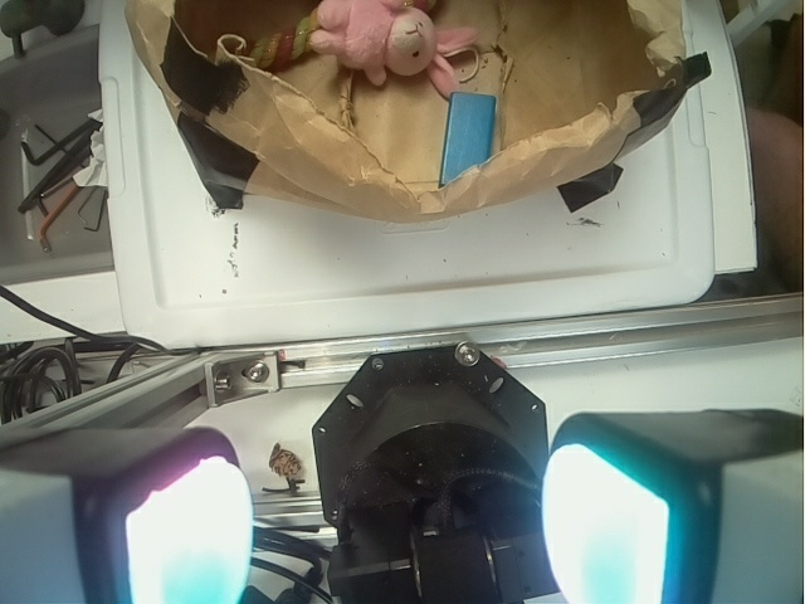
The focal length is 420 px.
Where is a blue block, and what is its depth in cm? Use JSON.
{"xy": [471, 113], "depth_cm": 26.5}
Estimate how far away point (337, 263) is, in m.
0.28
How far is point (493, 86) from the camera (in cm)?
27.6
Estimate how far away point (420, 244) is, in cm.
27.9
